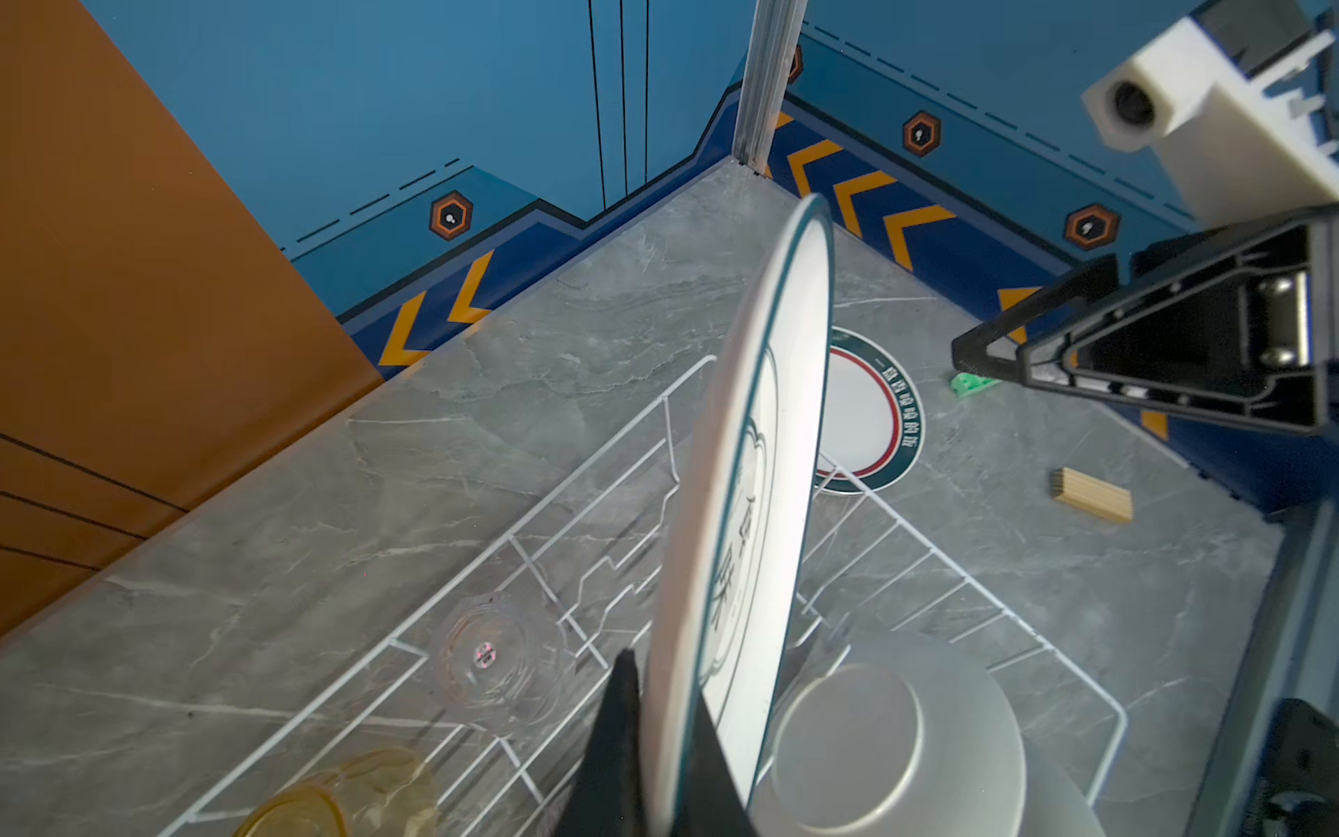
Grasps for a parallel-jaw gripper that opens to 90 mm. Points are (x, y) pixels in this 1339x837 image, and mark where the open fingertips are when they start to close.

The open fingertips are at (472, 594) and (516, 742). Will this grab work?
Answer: Yes

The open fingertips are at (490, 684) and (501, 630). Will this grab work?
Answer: No

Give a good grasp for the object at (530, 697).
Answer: [[474, 742], [523, 584]]

